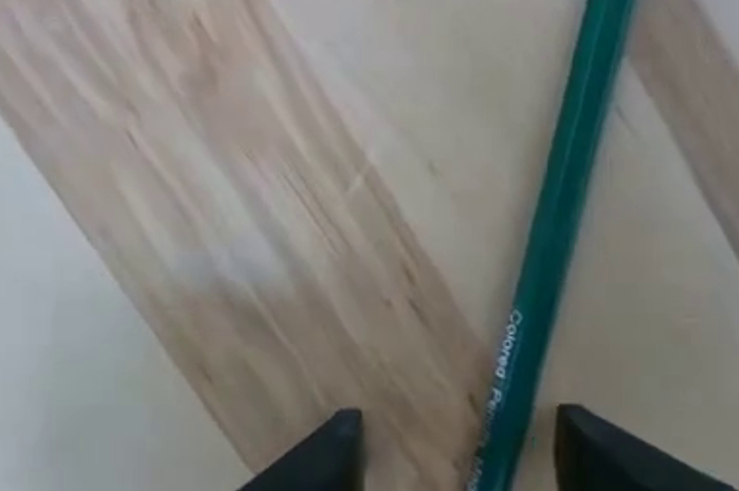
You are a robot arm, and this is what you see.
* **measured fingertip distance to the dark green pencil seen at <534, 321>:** 2.8 cm.
